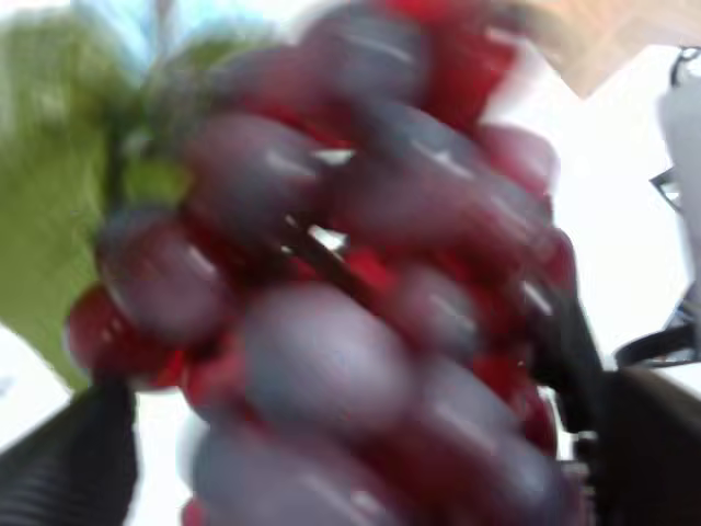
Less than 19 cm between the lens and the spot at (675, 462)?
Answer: yes
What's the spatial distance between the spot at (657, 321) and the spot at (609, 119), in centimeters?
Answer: 21.5
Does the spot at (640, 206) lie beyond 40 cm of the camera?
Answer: yes
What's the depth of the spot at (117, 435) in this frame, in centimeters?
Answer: 11.4
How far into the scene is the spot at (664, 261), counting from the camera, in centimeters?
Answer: 63.9
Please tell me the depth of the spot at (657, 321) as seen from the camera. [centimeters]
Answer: 60.3
